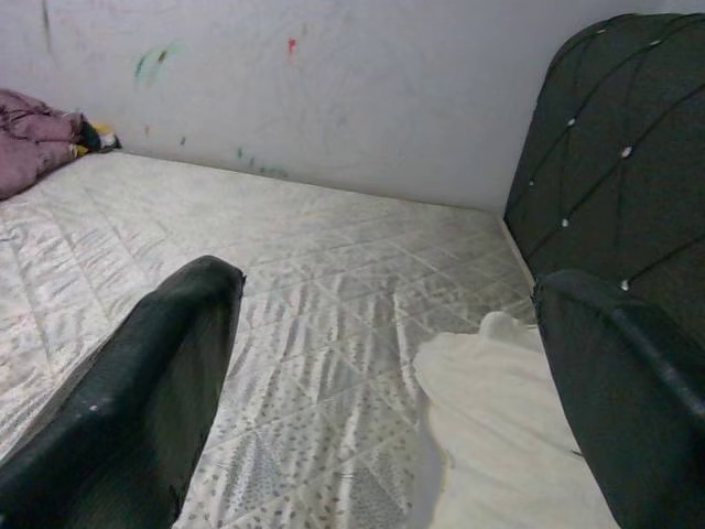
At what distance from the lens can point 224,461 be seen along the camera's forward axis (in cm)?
53.6

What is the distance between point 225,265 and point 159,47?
4.659 feet

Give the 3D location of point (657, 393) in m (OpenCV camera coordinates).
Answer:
(0.044, 0.019, 0.064)

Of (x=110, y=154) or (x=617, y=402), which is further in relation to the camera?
(x=110, y=154)

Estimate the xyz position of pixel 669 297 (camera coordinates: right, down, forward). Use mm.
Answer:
(408, 49, 577)

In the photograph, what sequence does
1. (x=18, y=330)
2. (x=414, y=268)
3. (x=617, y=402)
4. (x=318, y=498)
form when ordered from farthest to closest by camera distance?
1. (x=414, y=268)
2. (x=18, y=330)
3. (x=318, y=498)
4. (x=617, y=402)

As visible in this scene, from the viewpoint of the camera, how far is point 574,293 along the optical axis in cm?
8.7

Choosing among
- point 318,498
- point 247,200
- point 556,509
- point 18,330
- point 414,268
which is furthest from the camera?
point 247,200

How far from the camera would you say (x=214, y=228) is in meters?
1.04

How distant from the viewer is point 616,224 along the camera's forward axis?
72.0 cm

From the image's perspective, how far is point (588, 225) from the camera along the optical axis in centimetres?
80.5

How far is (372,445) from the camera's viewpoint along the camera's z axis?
58.7 centimetres

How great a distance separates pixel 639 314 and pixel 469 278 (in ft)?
3.10

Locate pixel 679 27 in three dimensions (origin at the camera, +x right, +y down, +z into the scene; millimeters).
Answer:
(522, -373, 721)

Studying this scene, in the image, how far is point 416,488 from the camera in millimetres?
502

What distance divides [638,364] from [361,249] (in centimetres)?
97.8

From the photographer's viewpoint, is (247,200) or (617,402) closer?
(617,402)

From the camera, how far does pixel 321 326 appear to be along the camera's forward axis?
78.1cm

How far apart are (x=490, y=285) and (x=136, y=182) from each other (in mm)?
959

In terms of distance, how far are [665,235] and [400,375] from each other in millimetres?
421

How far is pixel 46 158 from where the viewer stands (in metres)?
1.20

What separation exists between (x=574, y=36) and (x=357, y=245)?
0.74 metres

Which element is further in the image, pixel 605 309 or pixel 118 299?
pixel 118 299
